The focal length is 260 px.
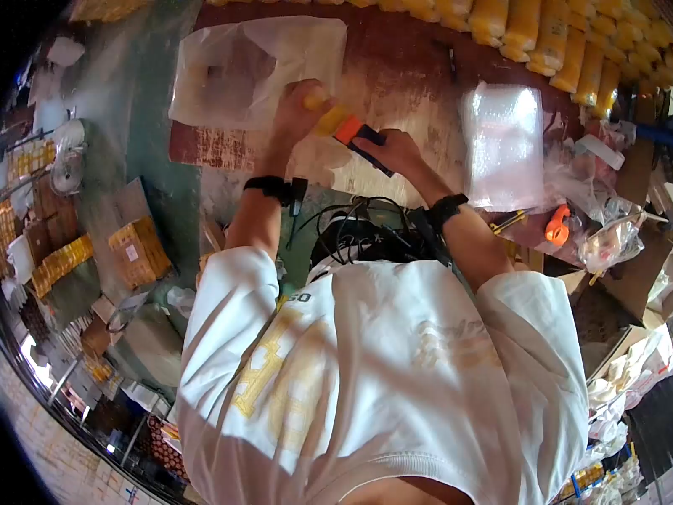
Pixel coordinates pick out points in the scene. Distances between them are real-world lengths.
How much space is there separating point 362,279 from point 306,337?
14.2 centimetres

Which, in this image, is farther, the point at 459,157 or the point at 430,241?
the point at 459,157

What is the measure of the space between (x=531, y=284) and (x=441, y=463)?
0.948 ft

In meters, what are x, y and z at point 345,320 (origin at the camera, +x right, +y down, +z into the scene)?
(0.010, 0.083, 0.311)

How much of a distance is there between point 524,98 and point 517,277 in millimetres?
495

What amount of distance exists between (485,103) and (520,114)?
10.3 centimetres

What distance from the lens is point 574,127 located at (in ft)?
1.574

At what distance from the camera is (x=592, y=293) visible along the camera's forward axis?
102.0 centimetres

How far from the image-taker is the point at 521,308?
0.277 metres

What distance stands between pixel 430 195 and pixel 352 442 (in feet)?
1.335

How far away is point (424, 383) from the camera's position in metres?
0.199

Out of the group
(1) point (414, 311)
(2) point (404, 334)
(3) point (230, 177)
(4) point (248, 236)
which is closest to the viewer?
(2) point (404, 334)

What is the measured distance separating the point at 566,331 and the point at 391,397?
24.8 centimetres

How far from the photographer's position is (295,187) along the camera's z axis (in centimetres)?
44.7

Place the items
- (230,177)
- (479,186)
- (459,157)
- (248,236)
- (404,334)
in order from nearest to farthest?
1. (404,334)
2. (248,236)
3. (479,186)
4. (459,157)
5. (230,177)

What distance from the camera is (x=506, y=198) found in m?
0.567

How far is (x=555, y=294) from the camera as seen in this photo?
272mm

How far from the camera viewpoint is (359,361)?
0.233 m

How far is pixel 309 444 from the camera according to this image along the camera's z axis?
0.167m

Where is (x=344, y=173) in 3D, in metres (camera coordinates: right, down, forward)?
(0.020, -0.221, 0.709)

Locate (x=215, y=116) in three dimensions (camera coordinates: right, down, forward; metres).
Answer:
(-0.349, -0.373, 0.595)

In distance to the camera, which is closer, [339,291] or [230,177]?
[339,291]

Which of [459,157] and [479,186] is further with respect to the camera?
[459,157]
